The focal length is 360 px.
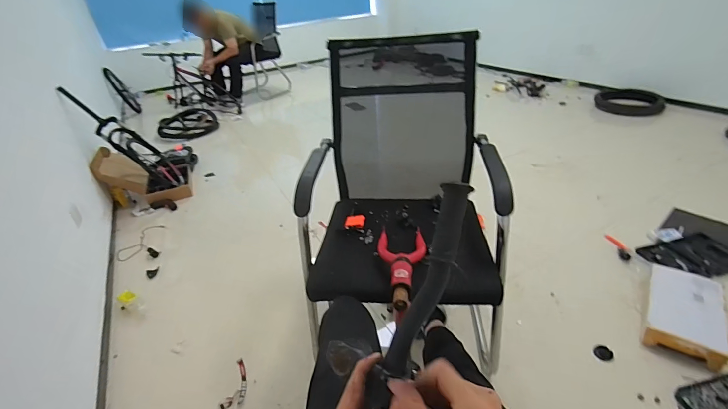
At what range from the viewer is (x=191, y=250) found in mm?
1820

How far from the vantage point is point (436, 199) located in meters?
1.155

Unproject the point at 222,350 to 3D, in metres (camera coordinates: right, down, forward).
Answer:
(-0.502, 0.515, 1.254)

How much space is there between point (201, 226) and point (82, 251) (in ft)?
1.971

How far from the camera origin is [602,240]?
5.299 ft

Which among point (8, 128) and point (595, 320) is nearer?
point (595, 320)

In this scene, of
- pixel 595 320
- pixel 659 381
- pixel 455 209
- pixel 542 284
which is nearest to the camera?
pixel 455 209

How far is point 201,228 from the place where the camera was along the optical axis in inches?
78.28

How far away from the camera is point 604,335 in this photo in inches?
48.05

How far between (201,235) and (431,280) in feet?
6.000

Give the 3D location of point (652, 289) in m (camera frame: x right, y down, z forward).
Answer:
(1.079, 0.318, 1.339)

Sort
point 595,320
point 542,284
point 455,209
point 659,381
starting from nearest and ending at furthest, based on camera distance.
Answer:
point 455,209, point 659,381, point 595,320, point 542,284

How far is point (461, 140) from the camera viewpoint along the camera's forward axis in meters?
1.127

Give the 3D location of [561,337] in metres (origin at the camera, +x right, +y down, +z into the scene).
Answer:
(0.680, 0.458, 1.227)

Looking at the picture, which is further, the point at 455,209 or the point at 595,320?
the point at 595,320

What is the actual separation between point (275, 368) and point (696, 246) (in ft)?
5.719

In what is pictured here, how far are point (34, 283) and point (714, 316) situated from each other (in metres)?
2.031

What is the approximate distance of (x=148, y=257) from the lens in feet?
5.755

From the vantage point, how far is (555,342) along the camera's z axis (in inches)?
47.73

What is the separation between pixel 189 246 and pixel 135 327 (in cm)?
53.9

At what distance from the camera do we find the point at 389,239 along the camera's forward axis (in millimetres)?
969

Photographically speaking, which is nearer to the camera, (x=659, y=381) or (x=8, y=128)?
(x=659, y=381)

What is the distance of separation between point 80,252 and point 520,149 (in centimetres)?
270.1
